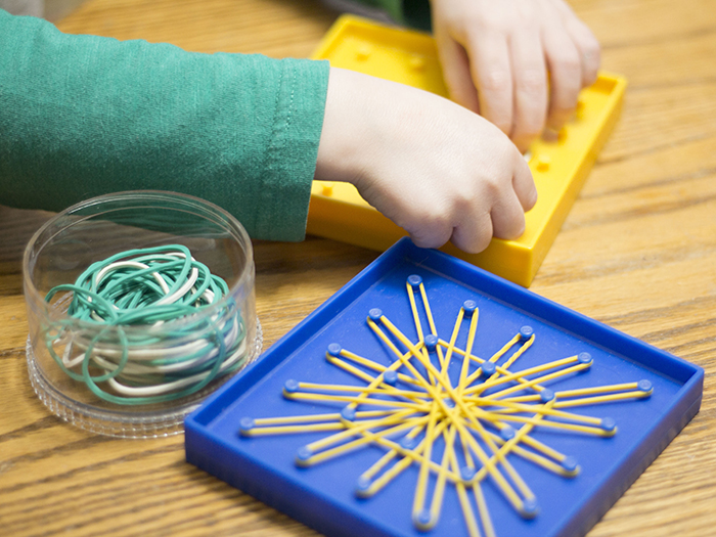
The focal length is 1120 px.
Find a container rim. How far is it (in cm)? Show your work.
Location: (147, 196)
Opposite edges: (27, 245), (252, 248)
Apparent size = √((252 - 27)² + (248 - 245)²) = 225 px
Physical size ≈ 10.0 cm
Depth = focal length · physical size / apparent size = 1120 · 10.0 / 225 = 49.8 cm
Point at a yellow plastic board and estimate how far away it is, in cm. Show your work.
Location: (543, 160)
Opposite edges: (313, 55), (577, 190)
Apparent size = √((577 - 313)² + (190 - 55)²) = 297 px
Physical size ≈ 15.7 cm
Depth = focal length · physical size / apparent size = 1120 · 15.7 / 297 = 59.2 cm
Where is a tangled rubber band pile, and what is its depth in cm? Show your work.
Location: (147, 326)
Opposite edges: (47, 330), (241, 324)
Apparent size = √((241 - 47)² + (330 - 324)²) = 194 px
Physical size ≈ 8.2 cm
Depth = focal length · physical size / apparent size = 1120 · 8.2 / 194 = 47.3 cm
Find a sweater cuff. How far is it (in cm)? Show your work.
Location: (292, 150)
Opposite edges: (277, 238), (308, 60)
Apparent size = √((308 - 277)² + (238 - 60)²) = 181 px
Physical size ≈ 8.3 cm
Depth = focal length · physical size / apparent size = 1120 · 8.3 / 181 = 51.4 cm
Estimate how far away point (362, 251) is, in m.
0.559
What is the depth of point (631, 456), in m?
0.443
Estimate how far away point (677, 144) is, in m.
0.624
